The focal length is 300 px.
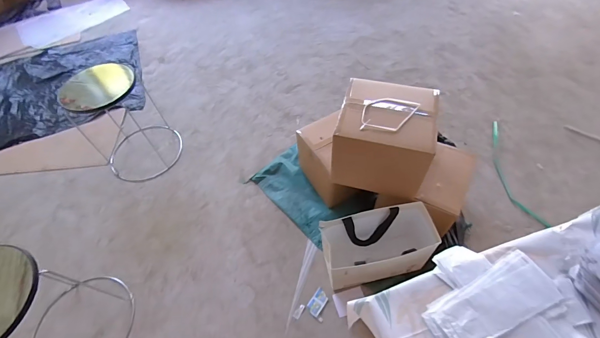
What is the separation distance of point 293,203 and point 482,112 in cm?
124.9

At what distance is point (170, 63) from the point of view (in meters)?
2.011

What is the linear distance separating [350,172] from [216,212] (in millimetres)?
651

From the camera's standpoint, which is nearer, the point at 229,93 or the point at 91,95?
the point at 91,95

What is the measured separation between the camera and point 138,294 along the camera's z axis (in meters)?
1.151

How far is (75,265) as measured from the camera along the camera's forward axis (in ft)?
4.080

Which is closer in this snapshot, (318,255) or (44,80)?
(318,255)

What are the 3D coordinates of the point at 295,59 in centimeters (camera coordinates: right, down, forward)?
(-3.1, -72.4, 200.5)

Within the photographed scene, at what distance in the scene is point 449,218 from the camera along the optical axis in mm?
1056

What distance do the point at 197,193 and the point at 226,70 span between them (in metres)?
0.948

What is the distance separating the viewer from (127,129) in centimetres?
161.1

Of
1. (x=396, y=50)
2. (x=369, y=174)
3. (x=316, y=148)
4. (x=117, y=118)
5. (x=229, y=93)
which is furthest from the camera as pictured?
(x=396, y=50)

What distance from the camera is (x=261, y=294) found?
112.6cm

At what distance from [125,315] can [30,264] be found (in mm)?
439

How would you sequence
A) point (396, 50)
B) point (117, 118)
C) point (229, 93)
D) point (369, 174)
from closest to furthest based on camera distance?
point (369, 174) → point (117, 118) → point (229, 93) → point (396, 50)

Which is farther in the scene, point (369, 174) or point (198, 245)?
point (198, 245)

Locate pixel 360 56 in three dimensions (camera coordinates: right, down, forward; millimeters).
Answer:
(420, -774, 2086)

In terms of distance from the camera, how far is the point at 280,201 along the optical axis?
136.0 centimetres

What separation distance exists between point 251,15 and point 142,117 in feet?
4.035

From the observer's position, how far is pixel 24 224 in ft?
4.557

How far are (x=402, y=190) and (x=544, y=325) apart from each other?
504 mm

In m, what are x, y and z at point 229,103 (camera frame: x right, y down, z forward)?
(-0.408, -0.380, 1.745)

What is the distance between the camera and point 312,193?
1.378 m
